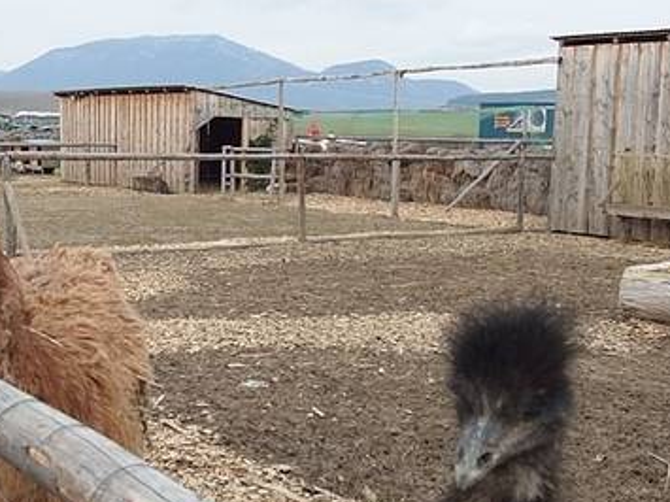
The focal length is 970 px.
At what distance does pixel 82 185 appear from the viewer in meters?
24.8

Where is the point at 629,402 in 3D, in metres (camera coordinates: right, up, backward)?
(1.72, -0.89, -5.82)

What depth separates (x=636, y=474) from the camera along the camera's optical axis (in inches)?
185

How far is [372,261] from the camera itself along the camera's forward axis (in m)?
11.9

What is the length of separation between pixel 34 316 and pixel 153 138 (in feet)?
72.5

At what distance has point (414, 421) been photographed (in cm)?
540

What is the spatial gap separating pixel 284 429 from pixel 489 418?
10.3 feet

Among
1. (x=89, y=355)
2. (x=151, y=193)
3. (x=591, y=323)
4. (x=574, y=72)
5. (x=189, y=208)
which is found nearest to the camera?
(x=89, y=355)

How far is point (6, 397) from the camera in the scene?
57.6 inches

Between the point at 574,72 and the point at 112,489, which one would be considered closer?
the point at 112,489

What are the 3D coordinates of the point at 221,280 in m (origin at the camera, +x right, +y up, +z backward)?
(-1.19, -0.31, -10.20)

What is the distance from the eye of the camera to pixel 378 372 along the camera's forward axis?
6450 mm

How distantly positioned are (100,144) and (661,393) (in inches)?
839

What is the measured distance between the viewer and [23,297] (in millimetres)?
2767

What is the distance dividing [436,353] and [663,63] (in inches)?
349

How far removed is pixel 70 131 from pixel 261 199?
28.1ft

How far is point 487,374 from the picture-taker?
87.8 inches

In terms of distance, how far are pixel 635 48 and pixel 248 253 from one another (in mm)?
6545

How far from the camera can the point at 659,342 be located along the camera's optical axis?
749 cm

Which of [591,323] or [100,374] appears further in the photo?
[591,323]

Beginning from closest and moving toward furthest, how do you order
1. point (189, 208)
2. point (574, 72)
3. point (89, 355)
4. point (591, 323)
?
point (89, 355) → point (591, 323) → point (574, 72) → point (189, 208)

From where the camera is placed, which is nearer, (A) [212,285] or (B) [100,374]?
(B) [100,374]

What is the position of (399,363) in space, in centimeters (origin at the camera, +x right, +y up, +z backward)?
(44, -77, -671)
